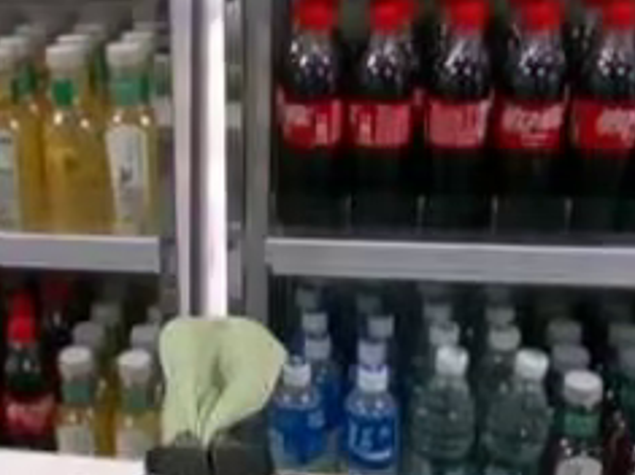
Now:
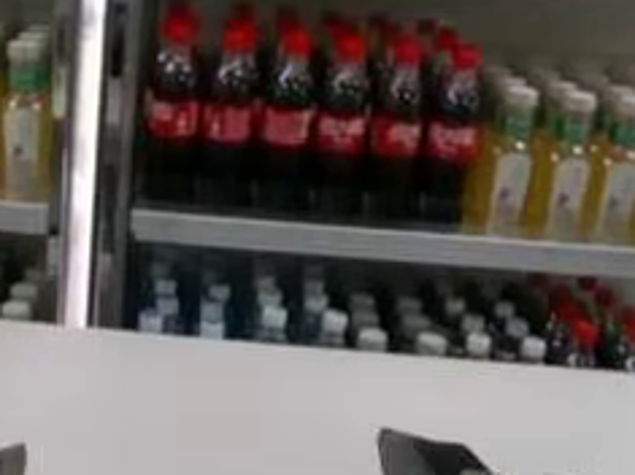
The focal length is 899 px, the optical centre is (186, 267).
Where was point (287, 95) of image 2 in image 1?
[457, 83]
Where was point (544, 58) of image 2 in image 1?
out of view
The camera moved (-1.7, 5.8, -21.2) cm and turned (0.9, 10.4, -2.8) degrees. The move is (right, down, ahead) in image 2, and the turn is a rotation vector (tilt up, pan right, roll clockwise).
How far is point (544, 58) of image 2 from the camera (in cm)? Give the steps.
Match in image 1: out of view, so can't triangulate
Estimated depth ≈ 135.9 cm
